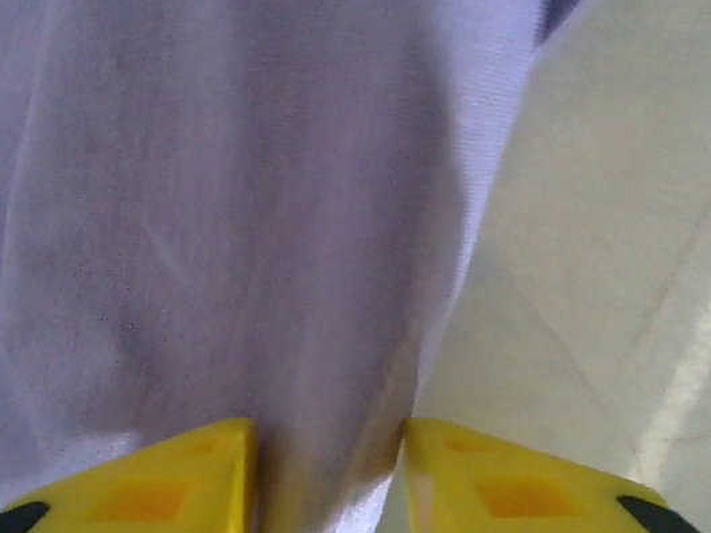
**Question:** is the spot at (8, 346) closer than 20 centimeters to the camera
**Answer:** Yes

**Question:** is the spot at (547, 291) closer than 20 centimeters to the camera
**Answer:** Yes

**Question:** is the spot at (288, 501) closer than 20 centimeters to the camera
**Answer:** Yes

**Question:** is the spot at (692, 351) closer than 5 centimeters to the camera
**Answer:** No

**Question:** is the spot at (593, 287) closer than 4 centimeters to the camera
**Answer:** No

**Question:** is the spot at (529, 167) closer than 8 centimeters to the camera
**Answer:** No

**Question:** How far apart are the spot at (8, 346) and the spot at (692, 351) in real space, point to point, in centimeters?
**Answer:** Around 13 centimeters

